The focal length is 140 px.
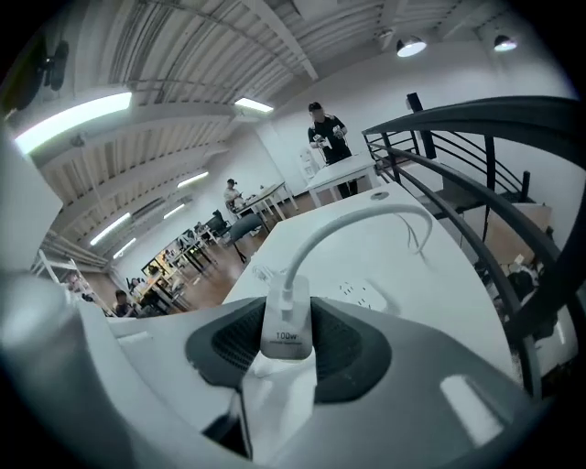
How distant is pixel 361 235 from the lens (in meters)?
0.334

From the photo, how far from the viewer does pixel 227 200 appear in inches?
127.53

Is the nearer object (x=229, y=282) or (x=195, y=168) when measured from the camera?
(x=229, y=282)

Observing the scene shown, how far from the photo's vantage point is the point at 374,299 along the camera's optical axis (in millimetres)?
169

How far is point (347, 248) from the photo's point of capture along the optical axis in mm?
326

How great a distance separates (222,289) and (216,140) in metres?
4.027

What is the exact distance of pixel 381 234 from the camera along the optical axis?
0.295 meters

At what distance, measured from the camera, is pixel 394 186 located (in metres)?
0.430

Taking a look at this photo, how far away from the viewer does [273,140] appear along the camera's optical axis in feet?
11.052

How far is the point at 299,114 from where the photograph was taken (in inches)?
109.73

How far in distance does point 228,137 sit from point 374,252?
5038 millimetres

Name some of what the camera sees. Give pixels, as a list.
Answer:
- charger (284,334)
- cable (348,220)

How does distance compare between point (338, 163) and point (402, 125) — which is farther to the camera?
point (338, 163)

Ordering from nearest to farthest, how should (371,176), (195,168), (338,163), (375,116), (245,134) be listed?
(371,176) < (338,163) < (375,116) < (245,134) < (195,168)

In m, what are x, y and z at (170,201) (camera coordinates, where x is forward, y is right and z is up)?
(4.402, -4.792, 1.201)

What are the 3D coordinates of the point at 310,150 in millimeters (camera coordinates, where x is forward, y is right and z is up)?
(3296, 516, 2111)

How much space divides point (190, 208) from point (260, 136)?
4743 mm

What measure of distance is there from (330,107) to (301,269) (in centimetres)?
368.7
